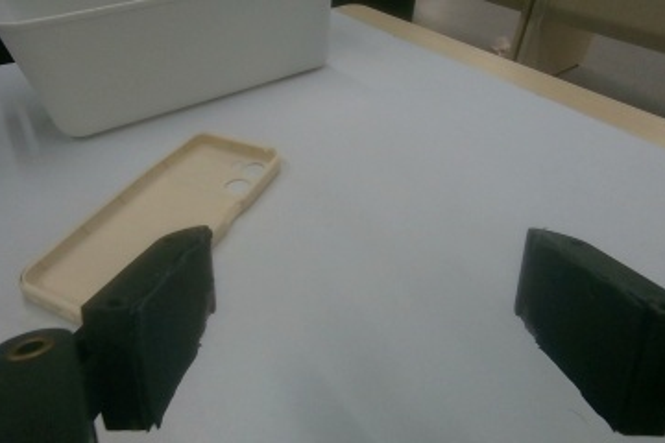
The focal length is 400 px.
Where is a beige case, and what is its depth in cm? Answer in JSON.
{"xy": [150, 222], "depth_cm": 26.1}
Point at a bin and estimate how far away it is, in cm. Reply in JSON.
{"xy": [169, 54], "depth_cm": 32.6}
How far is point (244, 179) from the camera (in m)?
0.29
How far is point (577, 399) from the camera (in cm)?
17.6
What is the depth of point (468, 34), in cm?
220.1
